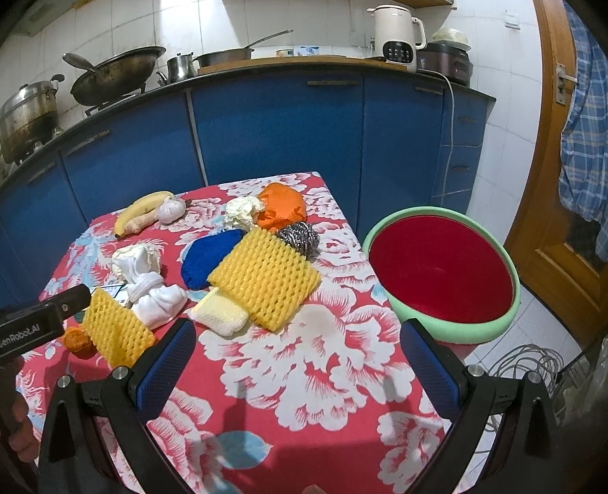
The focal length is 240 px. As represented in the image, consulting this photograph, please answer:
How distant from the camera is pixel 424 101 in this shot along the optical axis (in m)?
0.651

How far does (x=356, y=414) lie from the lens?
5.53 inches

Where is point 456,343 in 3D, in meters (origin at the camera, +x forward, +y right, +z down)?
(0.194, 0.154, 0.096)

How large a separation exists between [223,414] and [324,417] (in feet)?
0.246

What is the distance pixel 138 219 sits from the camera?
352 millimetres

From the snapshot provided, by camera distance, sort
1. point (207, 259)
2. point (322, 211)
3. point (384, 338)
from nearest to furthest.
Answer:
point (384, 338)
point (207, 259)
point (322, 211)

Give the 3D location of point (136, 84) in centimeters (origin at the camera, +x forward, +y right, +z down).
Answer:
(50.8, -54.1, -53.2)

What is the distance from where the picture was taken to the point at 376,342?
188 mm

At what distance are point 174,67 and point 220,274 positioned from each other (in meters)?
0.911

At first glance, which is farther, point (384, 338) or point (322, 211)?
point (322, 211)

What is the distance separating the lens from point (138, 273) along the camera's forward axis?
202 mm

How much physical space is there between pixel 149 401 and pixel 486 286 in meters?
0.443

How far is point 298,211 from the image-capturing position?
305 millimetres

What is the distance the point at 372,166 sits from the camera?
2.424 ft

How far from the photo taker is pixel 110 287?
21.8 centimetres

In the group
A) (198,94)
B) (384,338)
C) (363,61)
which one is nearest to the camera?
(384,338)

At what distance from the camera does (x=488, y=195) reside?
97.2cm

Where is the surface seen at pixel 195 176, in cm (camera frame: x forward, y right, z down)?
(55.5, -27.5, -18.0)

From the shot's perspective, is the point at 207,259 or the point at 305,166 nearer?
the point at 207,259

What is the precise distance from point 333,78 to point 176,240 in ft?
1.807

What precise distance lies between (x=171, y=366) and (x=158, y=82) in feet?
3.576

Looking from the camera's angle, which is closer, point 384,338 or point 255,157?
point 384,338

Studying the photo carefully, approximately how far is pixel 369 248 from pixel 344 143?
449 mm
